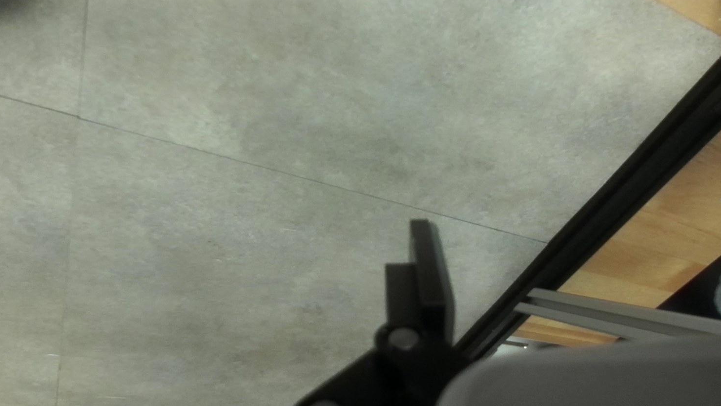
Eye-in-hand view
Prompt: Using depth, how far is pixel column 78, row 198 from pixel column 139, row 175 (centimetres)? Leave out the unit.
Response: 4.0

Prompt: What's the z-distance of pixel column 88, row 192 from the camera (centimetres)? Leave out the unit.
Response: 30.7

Prompt: Find the depth of pixel column 506, row 236. Give it in centimetres. Leave out the unit.
Response: 35.8

Prompt: Please tell me the depth of pixel column 561, row 329 as seen from the camera. Give it in centimetres. Leave out the unit.
Response: 44.0

Prompt: Which is nearer to us in this shot, pixel column 192, row 386 or pixel column 139, row 175?
Response: pixel column 139, row 175

